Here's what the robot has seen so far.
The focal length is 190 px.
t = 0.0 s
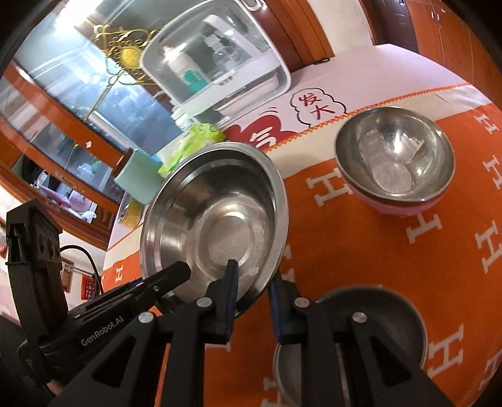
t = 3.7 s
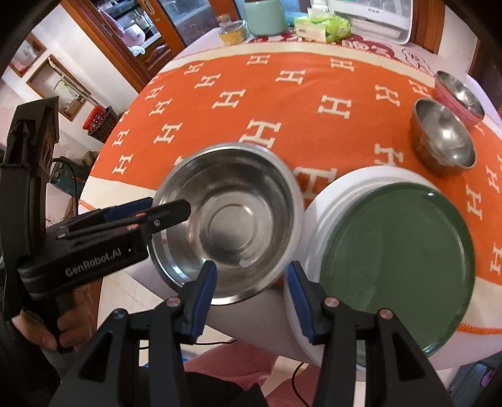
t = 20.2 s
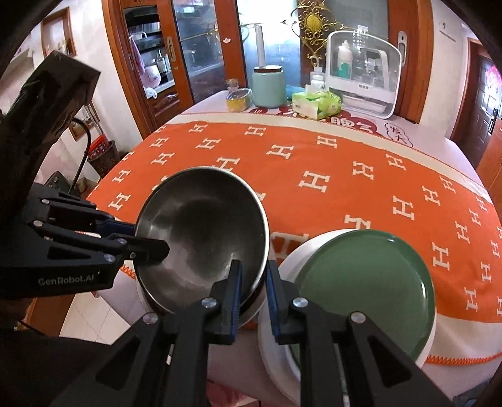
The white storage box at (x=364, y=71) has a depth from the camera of 41 cm.
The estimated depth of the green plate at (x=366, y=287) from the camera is 16 cm.
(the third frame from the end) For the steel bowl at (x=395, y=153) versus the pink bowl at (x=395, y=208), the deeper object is the steel bowl.
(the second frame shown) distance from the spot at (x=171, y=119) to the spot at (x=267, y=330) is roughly 36 cm
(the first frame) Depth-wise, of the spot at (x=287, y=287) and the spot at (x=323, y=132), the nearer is the spot at (x=287, y=287).
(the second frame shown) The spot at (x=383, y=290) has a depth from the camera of 13 cm.
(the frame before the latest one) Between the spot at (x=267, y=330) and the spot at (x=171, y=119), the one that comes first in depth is the spot at (x=267, y=330).
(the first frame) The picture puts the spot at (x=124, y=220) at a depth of 42 cm.
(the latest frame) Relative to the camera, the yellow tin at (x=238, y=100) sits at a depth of 51 cm.
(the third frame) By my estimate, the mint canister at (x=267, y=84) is 47 cm from the camera.
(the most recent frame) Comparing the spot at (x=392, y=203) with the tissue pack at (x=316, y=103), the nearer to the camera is the spot at (x=392, y=203).
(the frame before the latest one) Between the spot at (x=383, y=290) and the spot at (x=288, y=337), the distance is 10 cm.
